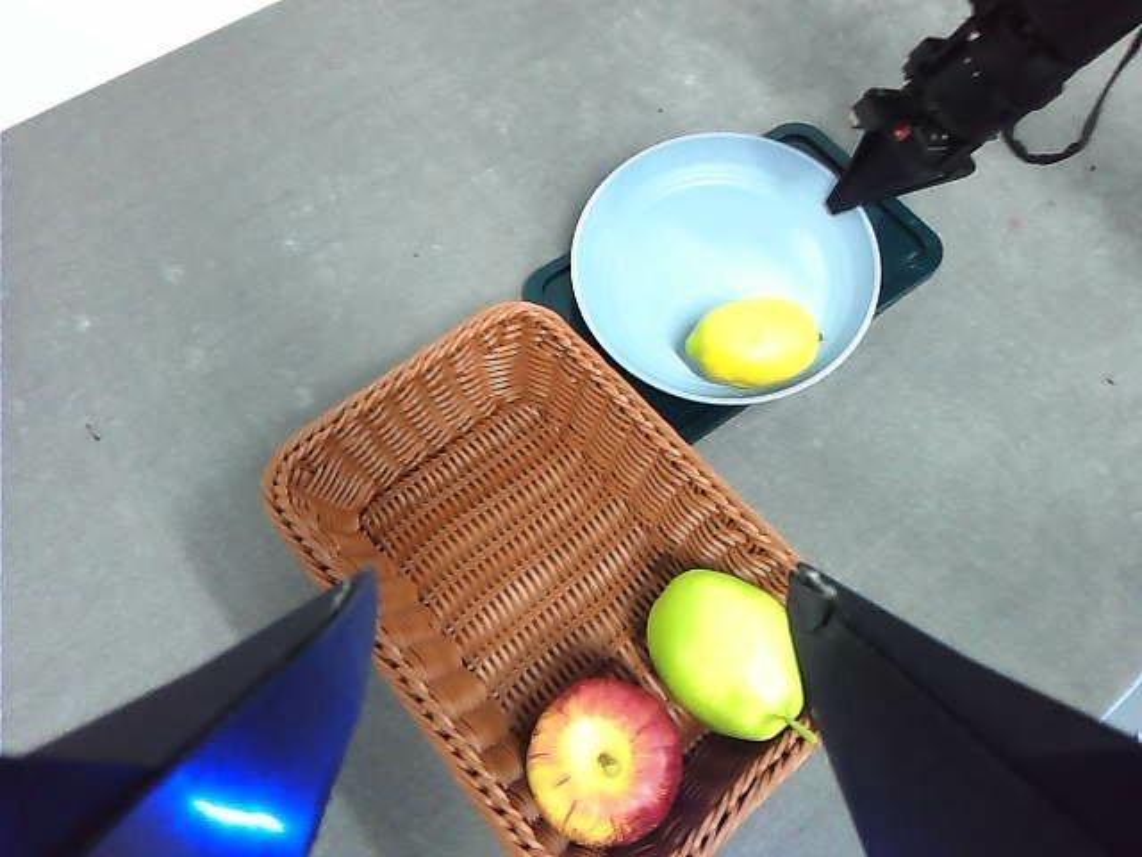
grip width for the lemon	5cm.
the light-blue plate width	20cm.
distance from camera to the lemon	49cm.
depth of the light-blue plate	59cm.
